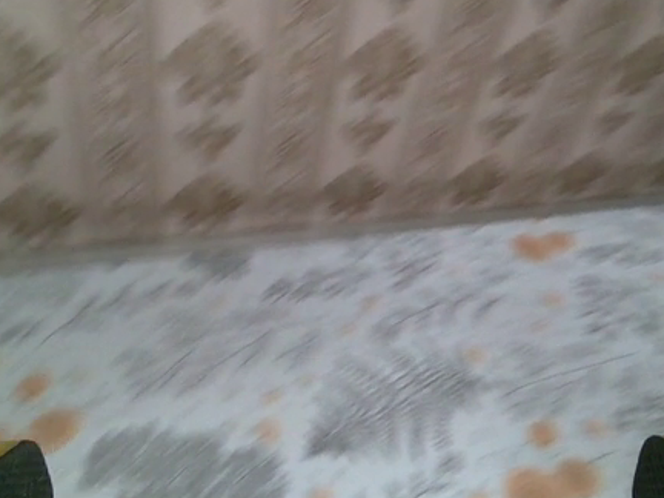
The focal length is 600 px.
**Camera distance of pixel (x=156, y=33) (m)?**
That's 0.416 m.

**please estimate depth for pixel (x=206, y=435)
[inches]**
Looks like 16.2 in.

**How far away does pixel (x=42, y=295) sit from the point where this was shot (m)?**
Roughly 0.467 m from the viewpoint.

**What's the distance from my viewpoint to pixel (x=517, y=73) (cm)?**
The camera is 54.3 cm from pixel (x=517, y=73).

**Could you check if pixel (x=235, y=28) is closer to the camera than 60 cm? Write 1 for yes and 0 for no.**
1

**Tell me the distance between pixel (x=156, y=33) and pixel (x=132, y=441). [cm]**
That's roughly 28.1 cm.

